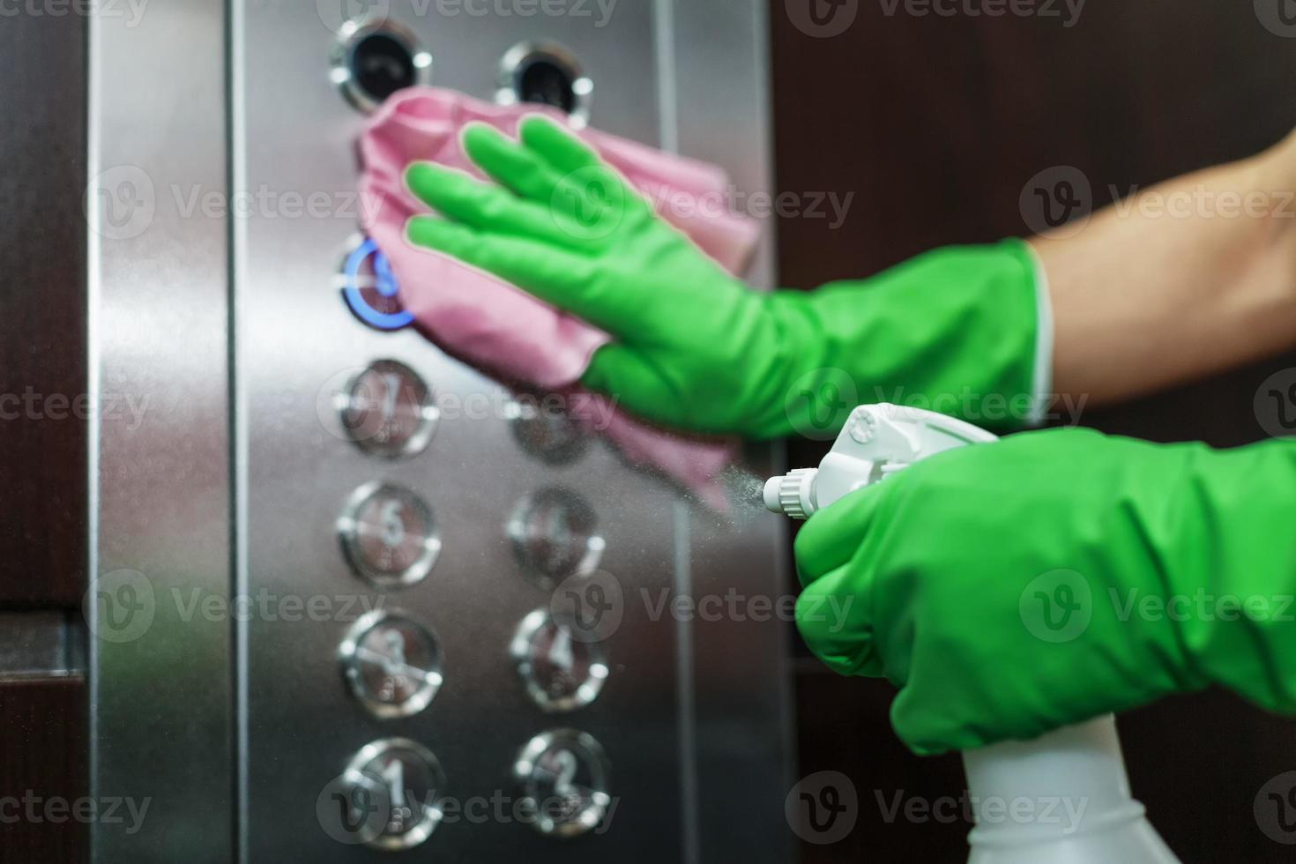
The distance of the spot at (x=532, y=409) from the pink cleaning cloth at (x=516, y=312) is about 0.039 m.
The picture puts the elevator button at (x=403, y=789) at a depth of 0.645 m.
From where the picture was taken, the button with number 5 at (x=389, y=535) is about 0.653 m away.
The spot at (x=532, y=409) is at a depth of 0.681 m.
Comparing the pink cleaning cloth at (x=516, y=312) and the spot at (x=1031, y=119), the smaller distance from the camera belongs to the pink cleaning cloth at (x=516, y=312).
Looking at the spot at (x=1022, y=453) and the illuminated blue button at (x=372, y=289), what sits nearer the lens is the spot at (x=1022, y=453).
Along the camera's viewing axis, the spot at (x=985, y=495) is 0.541 m out.
